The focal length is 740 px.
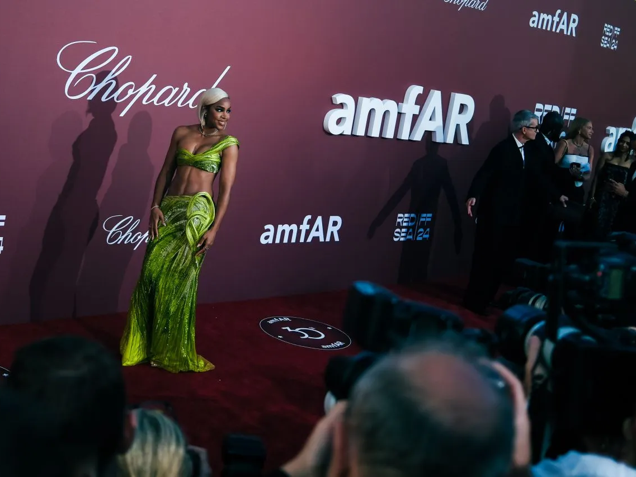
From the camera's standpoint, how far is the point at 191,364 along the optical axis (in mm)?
3949

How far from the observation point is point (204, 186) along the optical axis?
12.9 feet

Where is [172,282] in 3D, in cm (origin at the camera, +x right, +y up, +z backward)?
(-76, -23, -389)

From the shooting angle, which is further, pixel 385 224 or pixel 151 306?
pixel 385 224

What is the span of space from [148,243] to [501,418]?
3.26 meters

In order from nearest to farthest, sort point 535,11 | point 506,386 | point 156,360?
point 506,386, point 156,360, point 535,11

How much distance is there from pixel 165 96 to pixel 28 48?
86 cm

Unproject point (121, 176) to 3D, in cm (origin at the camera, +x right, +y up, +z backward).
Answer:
(-115, 36, -438)

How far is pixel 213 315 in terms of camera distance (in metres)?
4.92

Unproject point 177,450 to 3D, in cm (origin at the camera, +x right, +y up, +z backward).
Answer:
(-27, -41, -144)

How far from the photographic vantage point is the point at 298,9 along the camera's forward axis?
507cm

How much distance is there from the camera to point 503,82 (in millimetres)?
6929

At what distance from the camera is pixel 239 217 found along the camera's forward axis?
16.9 feet

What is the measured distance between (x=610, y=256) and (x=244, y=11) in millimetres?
3597

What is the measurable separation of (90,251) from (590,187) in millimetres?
5057

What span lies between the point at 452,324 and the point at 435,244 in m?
5.65

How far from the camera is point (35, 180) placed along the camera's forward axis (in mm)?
4038

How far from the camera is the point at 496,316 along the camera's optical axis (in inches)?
237

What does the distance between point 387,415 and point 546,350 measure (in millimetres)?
780

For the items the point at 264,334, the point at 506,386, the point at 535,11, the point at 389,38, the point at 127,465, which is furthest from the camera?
the point at 535,11

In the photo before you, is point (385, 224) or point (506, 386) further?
point (385, 224)

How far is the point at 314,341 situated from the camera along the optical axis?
4755 millimetres

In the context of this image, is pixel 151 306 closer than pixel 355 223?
Yes
